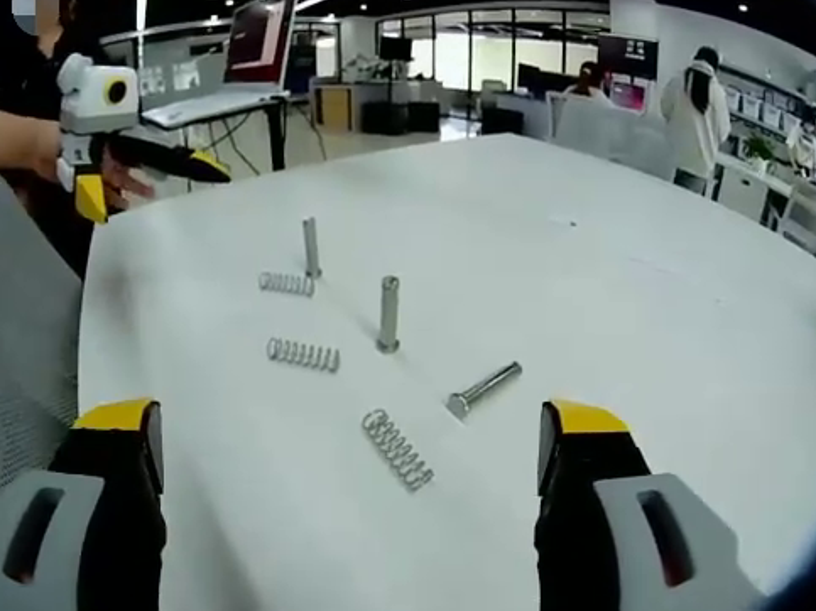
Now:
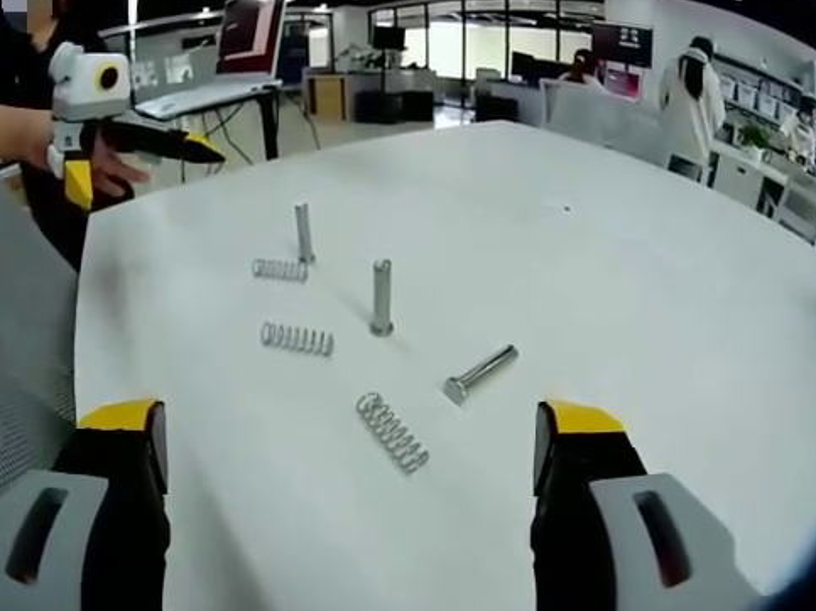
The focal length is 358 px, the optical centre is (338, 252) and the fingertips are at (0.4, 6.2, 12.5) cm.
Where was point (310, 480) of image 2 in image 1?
[314, 495]
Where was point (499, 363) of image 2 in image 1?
[503, 378]
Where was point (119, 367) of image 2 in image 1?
[124, 377]
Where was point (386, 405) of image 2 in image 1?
[391, 423]
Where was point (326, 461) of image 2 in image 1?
[331, 477]
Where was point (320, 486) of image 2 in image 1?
[324, 502]
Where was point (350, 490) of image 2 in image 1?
[354, 506]
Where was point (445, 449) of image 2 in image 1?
[448, 466]
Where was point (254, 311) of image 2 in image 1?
[260, 325]
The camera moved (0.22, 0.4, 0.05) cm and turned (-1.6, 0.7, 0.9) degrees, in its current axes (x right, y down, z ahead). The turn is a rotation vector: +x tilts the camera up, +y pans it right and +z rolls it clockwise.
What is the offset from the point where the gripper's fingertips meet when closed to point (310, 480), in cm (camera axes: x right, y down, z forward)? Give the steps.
In image 1: (314, 495)
Lens distortion: too large to triangulate
Depth by eye ≈ 15.9 cm
Right of the camera ≈ -1.5 cm
Down from the camera ≈ 11.9 cm
From the fingertips = (right, down, depth) - fingertips = (-1.5, 11.9, 15.9) - (0.4, 6.2, 12.5) = (-1.9, 5.7, 3.4) cm
Would closing now pinch that exact spot? no
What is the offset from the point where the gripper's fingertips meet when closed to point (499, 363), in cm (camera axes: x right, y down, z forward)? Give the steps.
In image 1: (503, 378)
Lens distortion: too large to triangulate
Depth by eye ≈ 21.8 cm
Right of the camera ≈ 11.0 cm
Down from the camera ≈ 7.6 cm
From the fingertips = (right, down, depth) - fingertips = (11.0, 7.6, 21.8) - (0.4, 6.2, 12.5) = (10.6, 1.4, 9.3) cm
Would closing now pinch that exact spot? no
